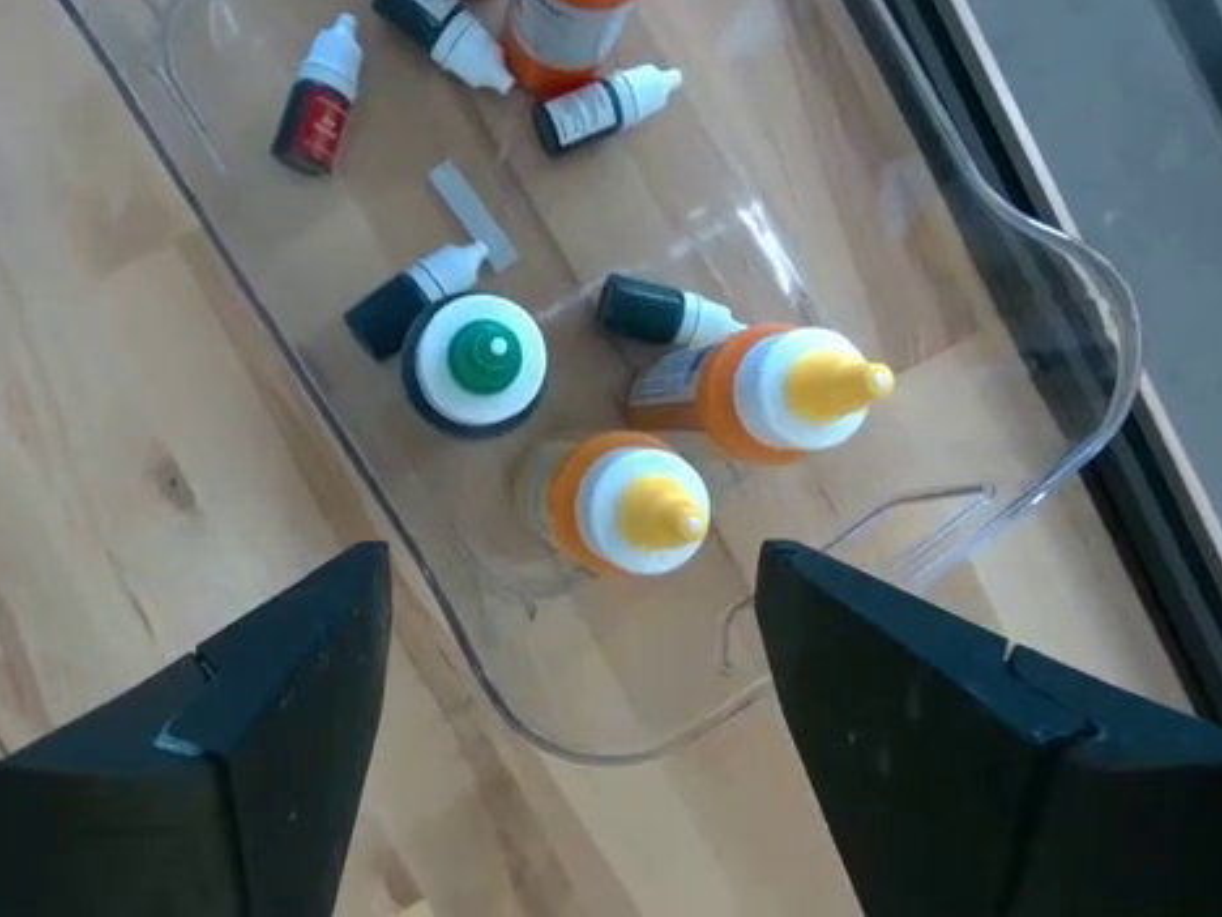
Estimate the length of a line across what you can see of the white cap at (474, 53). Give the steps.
Actual span ≈ 2.6 cm
Edge pixels: (443, 30), (512, 82)
Span in the image = √((512 − 443)² + (82 − 30)²) = 86 px
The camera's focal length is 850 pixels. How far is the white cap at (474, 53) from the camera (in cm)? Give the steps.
Depth = focal length × actual span ÷ span in the image = 850 × 2.6 ÷ 86 = 25.7 cm
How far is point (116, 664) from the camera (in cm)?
26.1
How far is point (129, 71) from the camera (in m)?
0.261
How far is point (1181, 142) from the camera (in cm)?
126.3
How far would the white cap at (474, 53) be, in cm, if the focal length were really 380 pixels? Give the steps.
Depth = focal length × actual span ÷ span in the image = 380 × 2.6 ÷ 86 = 11.5 cm
